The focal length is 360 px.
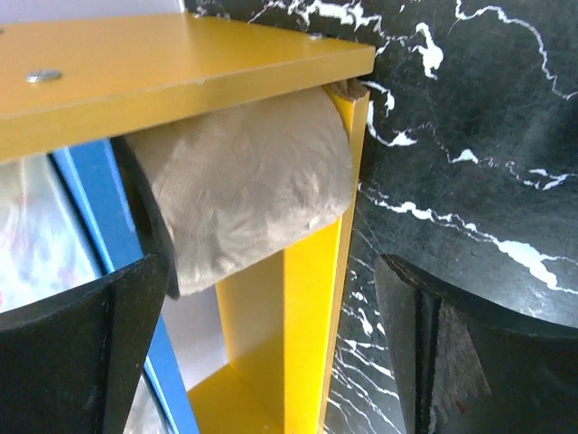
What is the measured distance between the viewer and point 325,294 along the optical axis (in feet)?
0.914

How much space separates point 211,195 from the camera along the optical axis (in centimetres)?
15.1

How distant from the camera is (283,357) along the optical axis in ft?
1.298

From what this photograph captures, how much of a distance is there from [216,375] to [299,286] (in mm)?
351

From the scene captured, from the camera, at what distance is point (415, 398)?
0.106 metres

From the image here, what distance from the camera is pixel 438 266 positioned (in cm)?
19.7

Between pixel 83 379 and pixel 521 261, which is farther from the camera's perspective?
pixel 521 261

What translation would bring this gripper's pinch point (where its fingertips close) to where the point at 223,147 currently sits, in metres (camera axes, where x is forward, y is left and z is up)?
(0.002, 0.020, 0.048)

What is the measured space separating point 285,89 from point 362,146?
0.230 ft

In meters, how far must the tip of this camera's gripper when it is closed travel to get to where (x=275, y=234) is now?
0.033

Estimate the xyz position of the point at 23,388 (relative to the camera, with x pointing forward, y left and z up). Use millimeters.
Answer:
(66, 50, -31)

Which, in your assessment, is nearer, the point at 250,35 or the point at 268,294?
the point at 250,35

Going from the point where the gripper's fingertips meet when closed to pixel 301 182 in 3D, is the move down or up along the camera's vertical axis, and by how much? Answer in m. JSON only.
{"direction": "up", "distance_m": 0.036}

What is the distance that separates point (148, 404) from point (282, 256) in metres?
0.149

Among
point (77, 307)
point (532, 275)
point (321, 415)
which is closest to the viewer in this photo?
point (77, 307)

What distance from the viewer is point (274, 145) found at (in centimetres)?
16.7

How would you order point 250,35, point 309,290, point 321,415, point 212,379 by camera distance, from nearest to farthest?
1. point 250,35
2. point 309,290
3. point 321,415
4. point 212,379

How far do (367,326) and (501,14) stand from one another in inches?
8.29

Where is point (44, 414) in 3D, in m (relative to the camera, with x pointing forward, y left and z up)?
(0.073, 0.051, -0.040)

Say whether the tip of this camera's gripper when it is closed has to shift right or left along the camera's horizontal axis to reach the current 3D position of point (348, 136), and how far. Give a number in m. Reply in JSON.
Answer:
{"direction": "right", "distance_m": 0.040}

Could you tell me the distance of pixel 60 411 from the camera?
7.7cm

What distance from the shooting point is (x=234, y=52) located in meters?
0.160

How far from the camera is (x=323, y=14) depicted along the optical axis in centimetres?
19.1

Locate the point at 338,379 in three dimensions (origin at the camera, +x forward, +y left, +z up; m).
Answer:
(0.337, -0.046, -0.151)

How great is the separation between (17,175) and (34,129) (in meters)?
0.039

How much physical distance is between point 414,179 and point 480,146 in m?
0.039

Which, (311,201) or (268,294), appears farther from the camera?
(268,294)
